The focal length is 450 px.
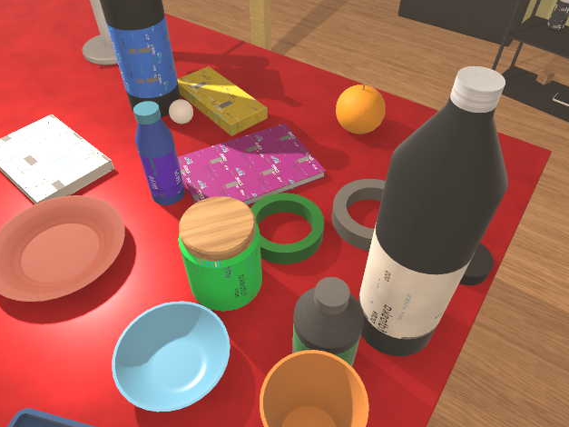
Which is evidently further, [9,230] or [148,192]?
[148,192]

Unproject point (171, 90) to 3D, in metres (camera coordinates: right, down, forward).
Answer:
(-0.189, -0.207, 0.764)

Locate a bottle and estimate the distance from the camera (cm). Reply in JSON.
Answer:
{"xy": [433, 215], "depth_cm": 32.9}

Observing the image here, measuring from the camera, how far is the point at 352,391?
0.39 metres

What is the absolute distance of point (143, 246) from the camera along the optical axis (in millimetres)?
592

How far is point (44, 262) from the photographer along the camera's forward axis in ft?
1.87

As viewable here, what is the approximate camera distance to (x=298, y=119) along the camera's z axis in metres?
0.78

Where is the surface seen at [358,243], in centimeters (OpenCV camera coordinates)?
(9.5, 3.8, 58.5)

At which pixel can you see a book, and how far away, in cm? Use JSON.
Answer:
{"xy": [47, 160], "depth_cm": 67.7}

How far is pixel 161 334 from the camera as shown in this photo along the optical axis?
50.0 cm

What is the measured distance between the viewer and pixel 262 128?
760 mm

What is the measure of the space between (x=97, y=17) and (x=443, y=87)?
5.278 feet

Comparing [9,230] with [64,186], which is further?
[64,186]

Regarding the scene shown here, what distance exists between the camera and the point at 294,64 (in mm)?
900

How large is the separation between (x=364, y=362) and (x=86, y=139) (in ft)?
1.82

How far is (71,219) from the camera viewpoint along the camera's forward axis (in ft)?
2.02

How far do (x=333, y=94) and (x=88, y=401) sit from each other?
62.1 cm

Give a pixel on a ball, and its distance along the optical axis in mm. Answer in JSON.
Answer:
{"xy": [181, 111], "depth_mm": 738}

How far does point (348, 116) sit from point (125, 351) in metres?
0.46
